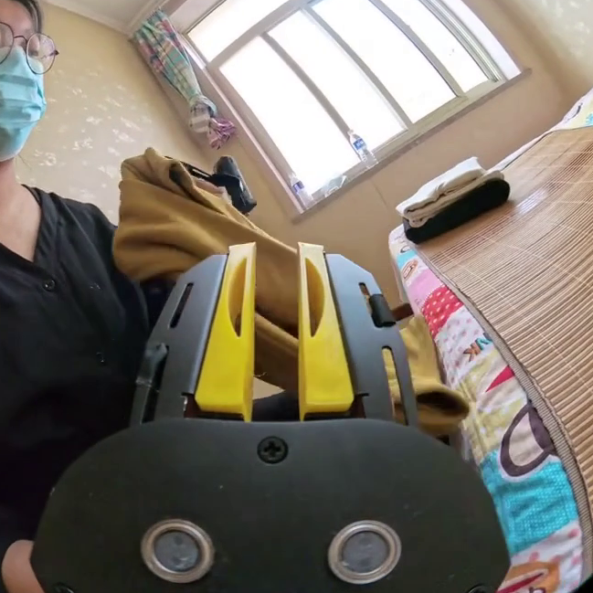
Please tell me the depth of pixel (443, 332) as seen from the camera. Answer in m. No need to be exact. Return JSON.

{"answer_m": 0.4}

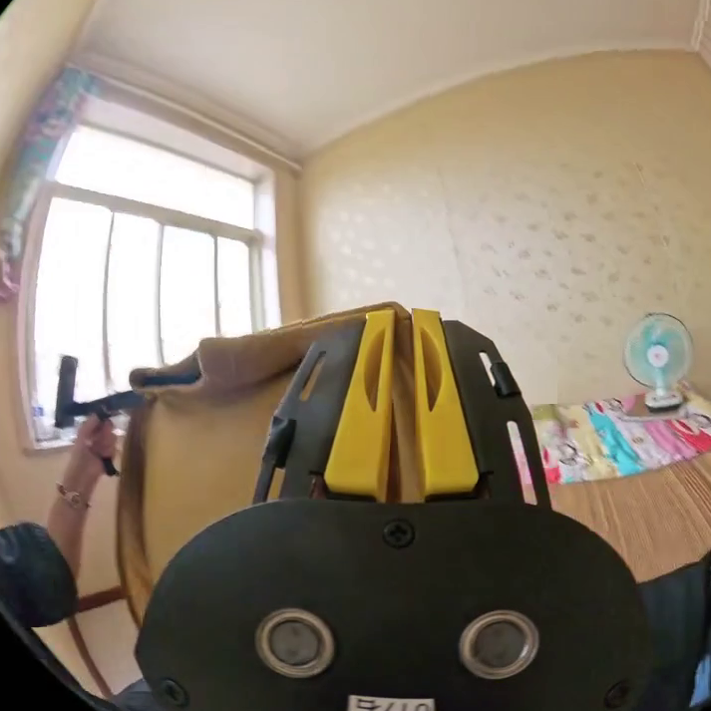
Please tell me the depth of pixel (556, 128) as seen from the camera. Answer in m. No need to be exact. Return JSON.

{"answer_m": 1.2}

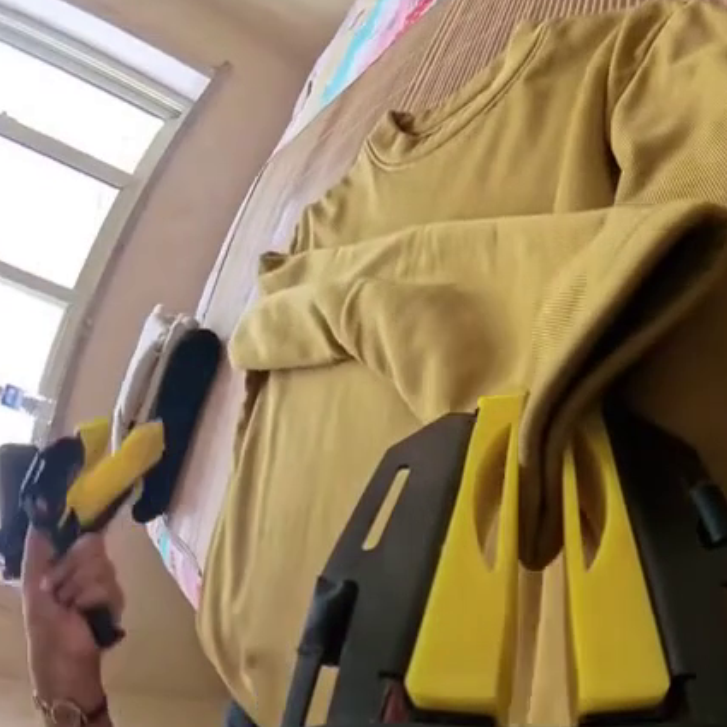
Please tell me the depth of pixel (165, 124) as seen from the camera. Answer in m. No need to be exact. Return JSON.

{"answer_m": 2.0}

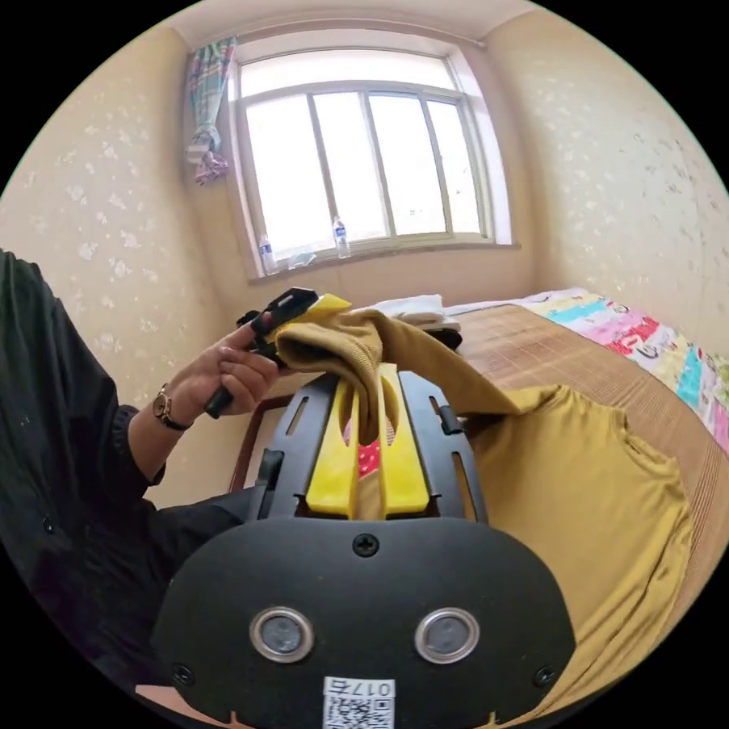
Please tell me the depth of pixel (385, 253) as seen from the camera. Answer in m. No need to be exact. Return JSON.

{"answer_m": 1.5}

